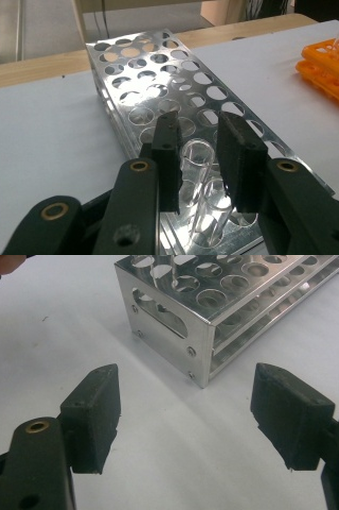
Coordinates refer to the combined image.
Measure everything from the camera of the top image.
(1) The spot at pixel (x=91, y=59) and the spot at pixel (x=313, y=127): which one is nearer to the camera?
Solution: the spot at pixel (x=91, y=59)
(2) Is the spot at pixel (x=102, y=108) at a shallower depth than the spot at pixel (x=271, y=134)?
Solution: no
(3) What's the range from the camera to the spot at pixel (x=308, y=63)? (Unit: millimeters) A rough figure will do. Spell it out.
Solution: three hundred forty millimetres
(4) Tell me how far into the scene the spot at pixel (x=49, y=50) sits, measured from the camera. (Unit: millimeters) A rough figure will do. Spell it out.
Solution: one thousand seven hundred millimetres
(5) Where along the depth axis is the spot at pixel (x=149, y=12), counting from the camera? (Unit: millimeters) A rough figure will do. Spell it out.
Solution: two thousand two hundred thirty-nine millimetres
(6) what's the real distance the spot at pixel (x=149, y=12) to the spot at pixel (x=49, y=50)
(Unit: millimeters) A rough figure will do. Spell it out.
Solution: one thousand thirty-two millimetres
